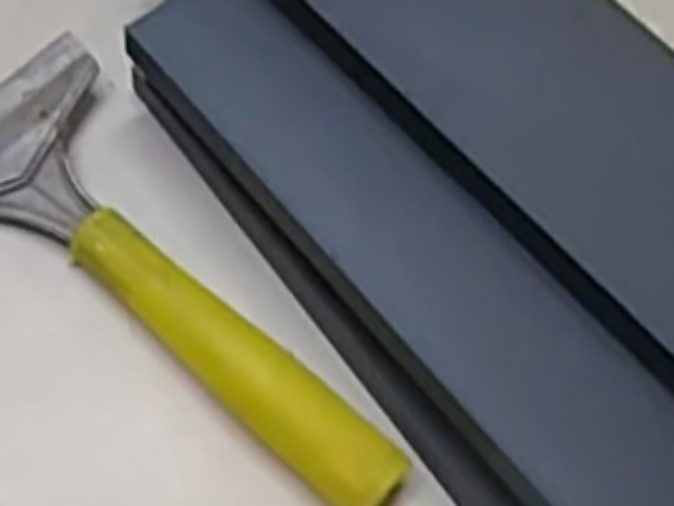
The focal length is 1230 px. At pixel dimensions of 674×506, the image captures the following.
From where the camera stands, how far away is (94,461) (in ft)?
1.36

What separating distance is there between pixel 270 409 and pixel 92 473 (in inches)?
2.56

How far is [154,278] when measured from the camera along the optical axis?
0.43m

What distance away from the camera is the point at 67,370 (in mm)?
427

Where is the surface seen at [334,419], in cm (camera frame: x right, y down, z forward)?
(-0.1, 5.6, 41.7)

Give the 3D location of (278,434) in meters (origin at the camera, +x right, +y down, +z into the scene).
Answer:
(-0.020, 0.062, 0.423)

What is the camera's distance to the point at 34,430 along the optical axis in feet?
1.37

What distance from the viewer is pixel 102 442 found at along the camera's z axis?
41.7cm

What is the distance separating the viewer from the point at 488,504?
0.42 m

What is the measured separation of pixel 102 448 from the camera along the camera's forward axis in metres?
0.42

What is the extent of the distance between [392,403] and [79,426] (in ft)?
0.35

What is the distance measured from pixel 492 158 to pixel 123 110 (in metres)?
0.14

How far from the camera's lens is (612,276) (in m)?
0.43

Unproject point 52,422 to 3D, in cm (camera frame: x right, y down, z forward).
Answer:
(-9.8, 5.9, 41.8)

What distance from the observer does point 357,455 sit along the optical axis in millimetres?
411
